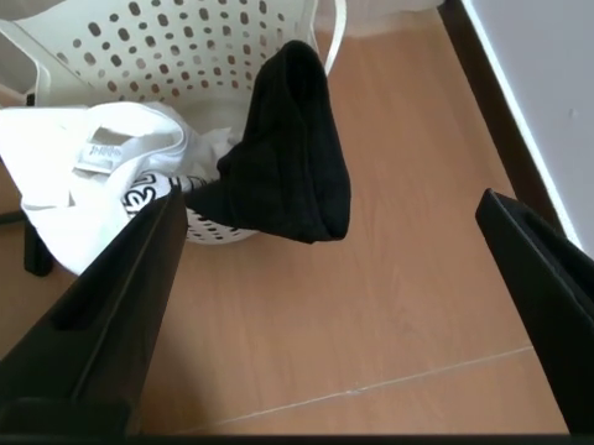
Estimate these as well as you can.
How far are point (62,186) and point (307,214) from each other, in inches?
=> 10.7 in
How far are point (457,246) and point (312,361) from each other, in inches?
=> 13.6 in
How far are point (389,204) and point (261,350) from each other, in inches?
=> 14.4 in
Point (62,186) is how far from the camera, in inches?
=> 17.4 in
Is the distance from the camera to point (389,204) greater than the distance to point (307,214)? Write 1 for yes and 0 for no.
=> 1
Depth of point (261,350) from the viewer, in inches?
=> 27.3 in
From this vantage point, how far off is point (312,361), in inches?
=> 26.9 in
